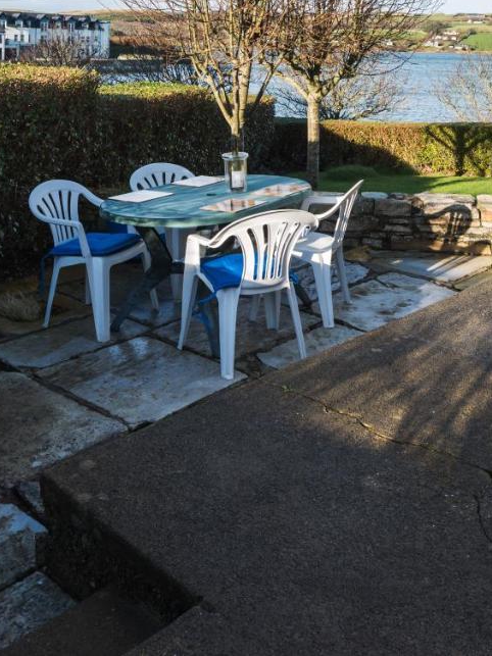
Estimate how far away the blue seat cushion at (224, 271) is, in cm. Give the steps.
Edges: (199, 271), (243, 271)
Real size ≈ 25.7 cm
Apparent size = 243 - 199 = 44 px
Focal length ≈ 780 px
Distance = focal length × real size / apparent size = 780 × 25.7 / 44 = 455.6 cm
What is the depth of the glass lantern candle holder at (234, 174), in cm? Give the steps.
Edges: (234, 151), (234, 191)
Real size ≈ 29.8 cm
Apparent size = 191 - 151 = 40 px
Distance = focal length × real size / apparent size = 780 × 29.8 / 40 = 581.1 cm
